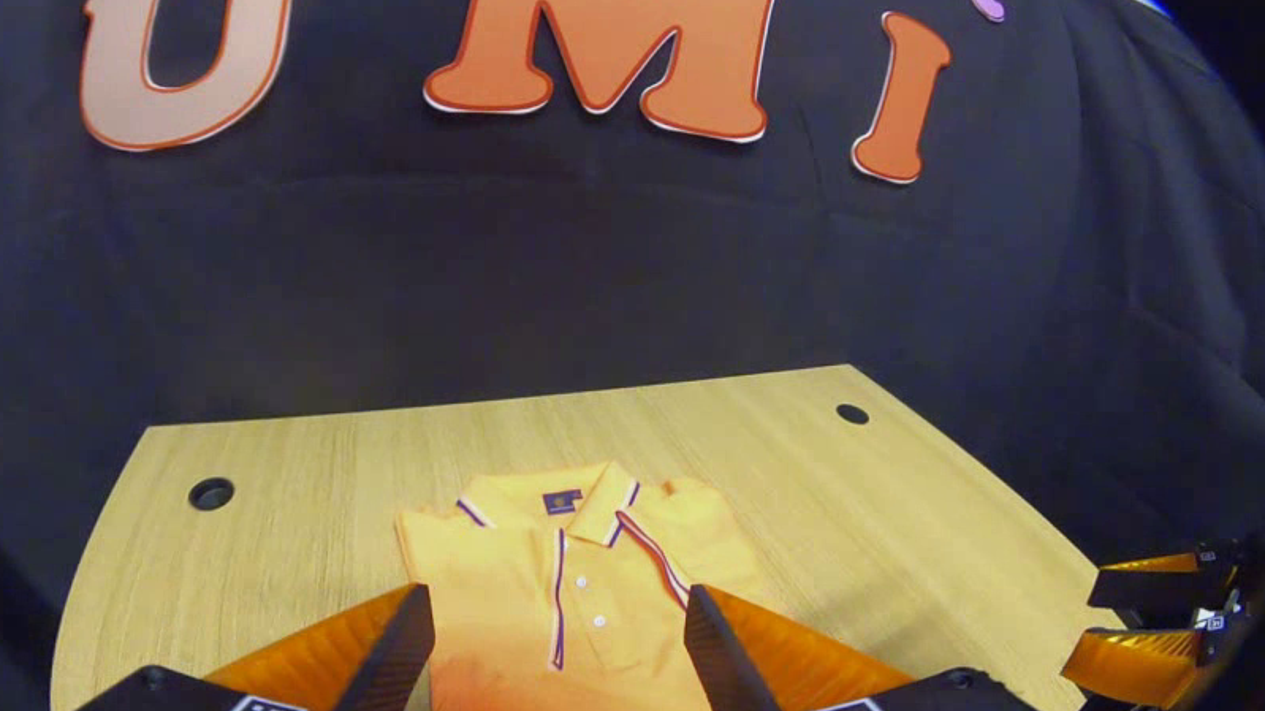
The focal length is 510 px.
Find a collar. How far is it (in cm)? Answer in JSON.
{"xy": [501, 502], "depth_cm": 47.9}
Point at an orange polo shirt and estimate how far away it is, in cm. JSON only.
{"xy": [599, 700], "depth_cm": 29.5}
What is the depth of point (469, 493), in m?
0.48
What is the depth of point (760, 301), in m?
0.65
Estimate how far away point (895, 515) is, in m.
0.48
